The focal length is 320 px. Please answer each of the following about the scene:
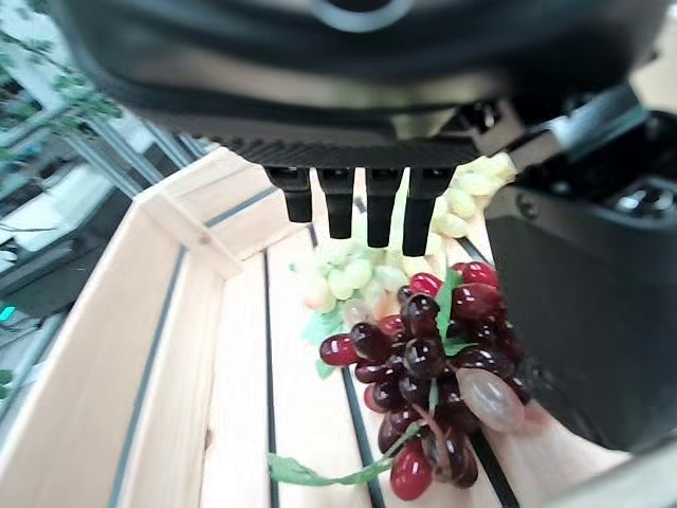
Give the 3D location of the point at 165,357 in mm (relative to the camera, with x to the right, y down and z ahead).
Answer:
(-153, 74, 261)

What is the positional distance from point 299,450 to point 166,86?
0.719 feet

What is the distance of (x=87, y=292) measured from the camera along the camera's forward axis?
23.5cm

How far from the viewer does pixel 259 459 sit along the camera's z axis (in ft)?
0.711

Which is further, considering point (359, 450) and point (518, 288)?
point (359, 450)

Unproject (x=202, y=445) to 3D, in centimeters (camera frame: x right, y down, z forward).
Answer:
(-11.5, 13.5, 24.3)

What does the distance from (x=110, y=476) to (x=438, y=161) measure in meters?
0.250

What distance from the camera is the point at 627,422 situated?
0.230 feet

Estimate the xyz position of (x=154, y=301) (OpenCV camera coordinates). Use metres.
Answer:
(-0.174, 0.031, 0.282)

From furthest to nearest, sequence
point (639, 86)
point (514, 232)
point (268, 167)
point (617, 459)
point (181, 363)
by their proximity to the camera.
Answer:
1. point (181, 363)
2. point (639, 86)
3. point (617, 459)
4. point (268, 167)
5. point (514, 232)

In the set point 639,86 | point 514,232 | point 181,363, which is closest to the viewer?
point 514,232

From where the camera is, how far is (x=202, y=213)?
1.170 ft

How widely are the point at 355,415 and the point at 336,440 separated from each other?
0.062ft

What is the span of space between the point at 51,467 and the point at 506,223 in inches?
9.69

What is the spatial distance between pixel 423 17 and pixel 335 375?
0.740 ft

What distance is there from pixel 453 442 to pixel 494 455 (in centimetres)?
2.6

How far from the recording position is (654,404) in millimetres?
64

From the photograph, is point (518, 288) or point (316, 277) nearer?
point (518, 288)

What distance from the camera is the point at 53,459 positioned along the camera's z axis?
0.558 feet

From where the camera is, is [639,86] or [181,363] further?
[181,363]

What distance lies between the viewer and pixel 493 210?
0.071 meters

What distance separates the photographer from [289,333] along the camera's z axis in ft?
0.933

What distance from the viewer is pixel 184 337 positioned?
0.287 m
